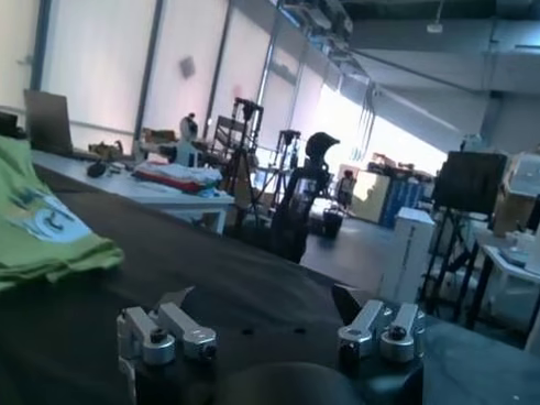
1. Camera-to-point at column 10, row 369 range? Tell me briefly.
0.26 m from the camera.
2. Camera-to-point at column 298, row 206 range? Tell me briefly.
2.19 m from the camera.
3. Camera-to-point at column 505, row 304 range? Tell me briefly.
3.08 m from the camera.
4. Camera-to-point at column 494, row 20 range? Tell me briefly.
5.87 m from the camera.
